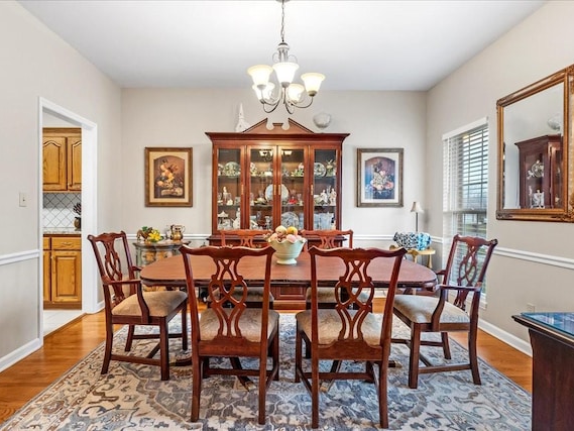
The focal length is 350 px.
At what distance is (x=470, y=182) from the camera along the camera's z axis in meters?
3.83

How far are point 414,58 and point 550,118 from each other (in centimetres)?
145

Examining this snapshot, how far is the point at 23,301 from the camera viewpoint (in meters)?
2.67

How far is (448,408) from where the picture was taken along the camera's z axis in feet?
6.79

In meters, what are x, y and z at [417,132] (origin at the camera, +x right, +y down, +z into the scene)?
(1.71, -1.09, 4.68)

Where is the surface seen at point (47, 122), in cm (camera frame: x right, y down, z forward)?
(-294, -114, 417)

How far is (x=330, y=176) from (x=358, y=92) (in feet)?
4.07

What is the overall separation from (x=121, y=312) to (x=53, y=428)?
2.32 ft

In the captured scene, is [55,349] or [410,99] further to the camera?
[410,99]

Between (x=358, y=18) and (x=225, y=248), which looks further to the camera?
(x=358, y=18)

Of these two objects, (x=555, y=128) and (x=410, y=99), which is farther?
(x=410, y=99)

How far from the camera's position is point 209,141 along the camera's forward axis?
4.49 meters

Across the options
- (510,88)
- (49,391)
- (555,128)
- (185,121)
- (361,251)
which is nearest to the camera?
(361,251)

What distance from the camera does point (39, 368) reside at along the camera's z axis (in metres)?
2.47

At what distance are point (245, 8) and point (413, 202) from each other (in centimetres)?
317

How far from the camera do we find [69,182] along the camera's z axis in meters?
4.05

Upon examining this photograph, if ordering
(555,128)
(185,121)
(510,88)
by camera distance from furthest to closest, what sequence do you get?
(185,121) → (510,88) → (555,128)

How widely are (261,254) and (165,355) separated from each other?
1.15 metres

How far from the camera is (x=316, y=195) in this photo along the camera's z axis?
4.30 metres

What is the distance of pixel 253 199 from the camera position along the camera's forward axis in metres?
4.25

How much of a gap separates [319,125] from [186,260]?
320 centimetres

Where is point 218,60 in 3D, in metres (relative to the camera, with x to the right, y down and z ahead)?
(-0.72, -1.62, 3.61)

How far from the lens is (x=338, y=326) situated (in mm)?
1962
